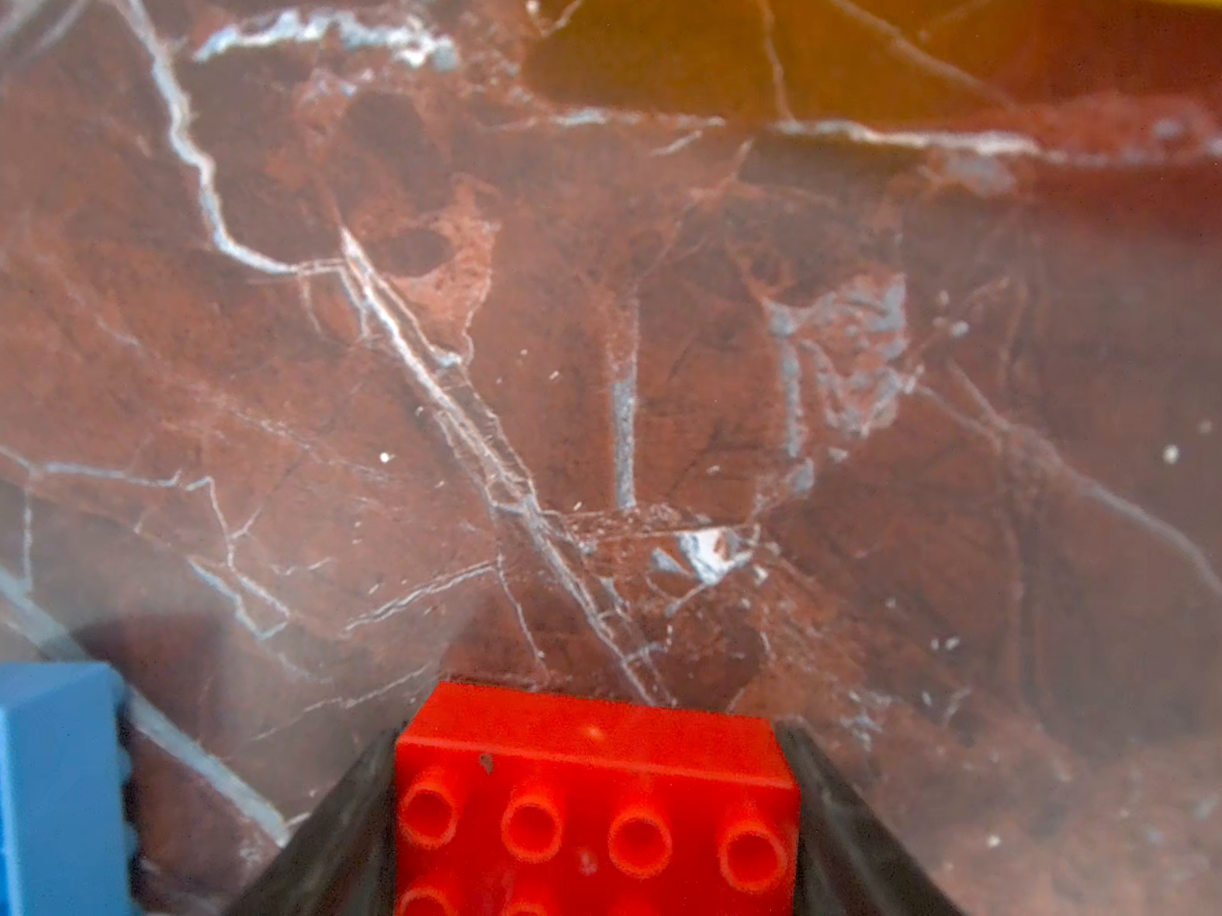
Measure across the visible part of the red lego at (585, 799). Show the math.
True size ≈ 5.7 cm
Opposite edges: (398, 799), (798, 799)
Size in pixels = 798 − 398 = 400 px
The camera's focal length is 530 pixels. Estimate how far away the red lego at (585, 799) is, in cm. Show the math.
Depth = focal length × true size ÷ size in pixels = 530 × 5.7 ÷ 400 = 7.6 cm
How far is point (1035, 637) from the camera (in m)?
0.092
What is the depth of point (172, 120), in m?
0.109
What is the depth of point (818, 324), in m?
0.095
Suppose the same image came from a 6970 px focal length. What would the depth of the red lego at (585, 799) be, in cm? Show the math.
Depth = focal length × true size ÷ size in pixels = 6970 × 5.7 ÷ 400 = 99.3 cm
